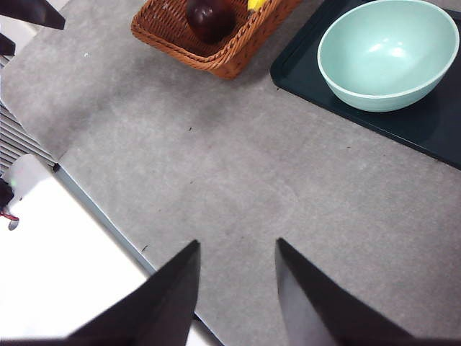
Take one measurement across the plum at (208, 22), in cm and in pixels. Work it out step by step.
Physical size ≈ 6.7 cm
Opposite edges: (187, 22), (235, 22)
Apparent size = 235 - 187 = 48 px
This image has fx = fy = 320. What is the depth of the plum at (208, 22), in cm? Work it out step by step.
Distance from the camera = focal length * physical size / apparent size = 320 * 6.7 / 48 = 44.7 cm
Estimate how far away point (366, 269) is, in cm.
28.3
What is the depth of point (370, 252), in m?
0.288
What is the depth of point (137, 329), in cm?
6.9
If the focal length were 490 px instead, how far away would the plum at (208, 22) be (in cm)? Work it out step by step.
Distance from the camera = focal length * physical size / apparent size = 490 * 6.7 / 48 = 68.4 cm
